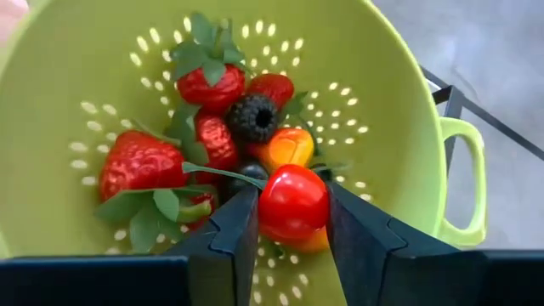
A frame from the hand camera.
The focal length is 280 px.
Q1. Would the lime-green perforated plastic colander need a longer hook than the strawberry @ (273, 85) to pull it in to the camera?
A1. no

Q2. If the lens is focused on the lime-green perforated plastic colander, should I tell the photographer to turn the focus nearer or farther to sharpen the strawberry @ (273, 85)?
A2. farther

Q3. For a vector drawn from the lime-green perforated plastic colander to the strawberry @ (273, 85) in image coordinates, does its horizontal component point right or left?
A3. right

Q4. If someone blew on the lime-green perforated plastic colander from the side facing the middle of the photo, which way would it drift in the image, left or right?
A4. left

